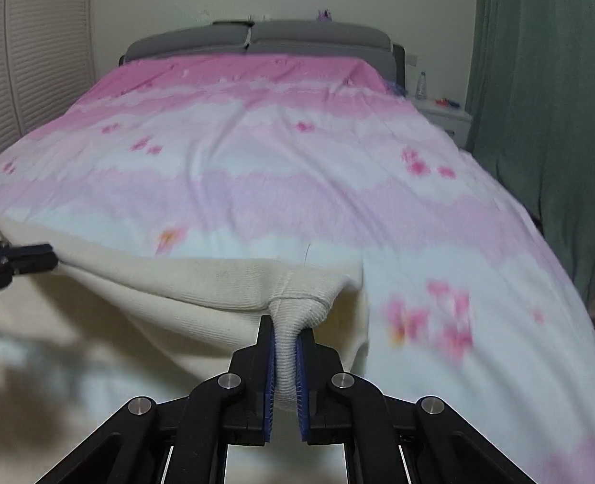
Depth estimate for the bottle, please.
~176.6 cm
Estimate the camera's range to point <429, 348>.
~24.0 cm
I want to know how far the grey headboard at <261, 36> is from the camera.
~148.8 cm
